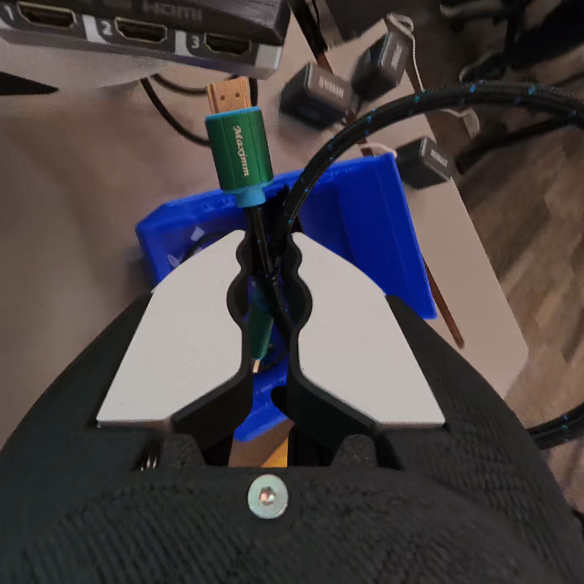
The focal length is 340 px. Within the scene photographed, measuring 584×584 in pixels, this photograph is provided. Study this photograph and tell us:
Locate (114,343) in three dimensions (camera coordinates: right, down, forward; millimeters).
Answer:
(-42, 11, 79)

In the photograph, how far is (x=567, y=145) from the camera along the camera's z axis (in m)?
2.513

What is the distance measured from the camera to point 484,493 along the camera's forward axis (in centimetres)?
5.9

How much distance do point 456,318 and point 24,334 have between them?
62.5 centimetres

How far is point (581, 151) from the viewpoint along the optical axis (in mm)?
2633

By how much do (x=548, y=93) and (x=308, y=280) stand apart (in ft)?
0.266

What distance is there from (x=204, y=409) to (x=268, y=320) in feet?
0.259

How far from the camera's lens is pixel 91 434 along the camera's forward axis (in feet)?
0.205

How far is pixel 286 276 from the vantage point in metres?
0.128

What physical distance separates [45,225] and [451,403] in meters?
0.361

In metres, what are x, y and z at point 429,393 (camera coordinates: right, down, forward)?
(0.027, 0.020, 0.073)

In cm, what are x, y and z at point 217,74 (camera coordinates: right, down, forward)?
(-9.2, -26.5, 38.7)

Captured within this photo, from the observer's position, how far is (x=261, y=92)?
420mm

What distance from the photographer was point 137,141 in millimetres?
343

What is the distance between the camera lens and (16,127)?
0.287 metres

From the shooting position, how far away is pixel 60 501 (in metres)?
0.054
